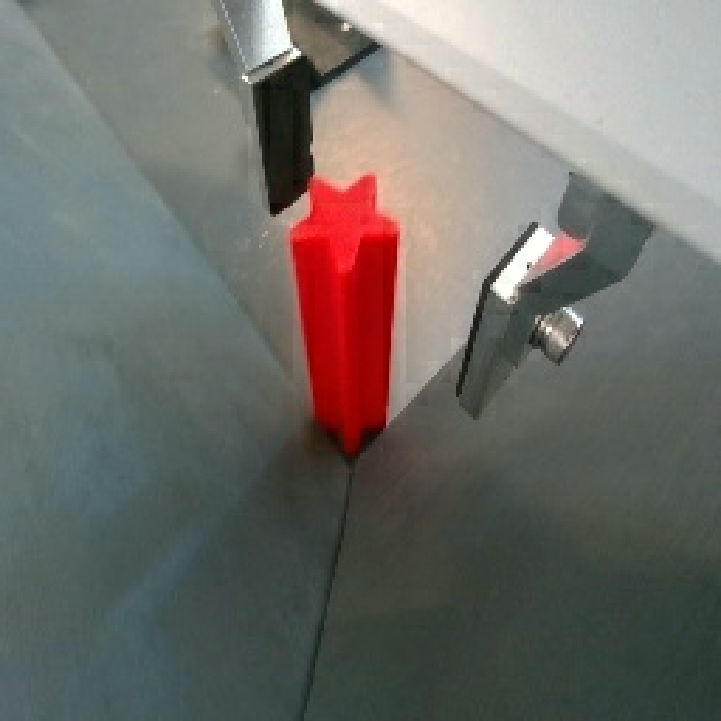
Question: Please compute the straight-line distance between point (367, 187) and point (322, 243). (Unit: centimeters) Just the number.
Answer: 2.4

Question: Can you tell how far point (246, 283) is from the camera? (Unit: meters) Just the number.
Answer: 0.265

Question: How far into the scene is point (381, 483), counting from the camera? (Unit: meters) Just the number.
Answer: 0.177

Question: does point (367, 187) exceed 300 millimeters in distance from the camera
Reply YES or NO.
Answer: NO

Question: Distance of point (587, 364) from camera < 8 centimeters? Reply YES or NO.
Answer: NO

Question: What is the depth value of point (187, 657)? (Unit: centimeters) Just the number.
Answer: 10.8

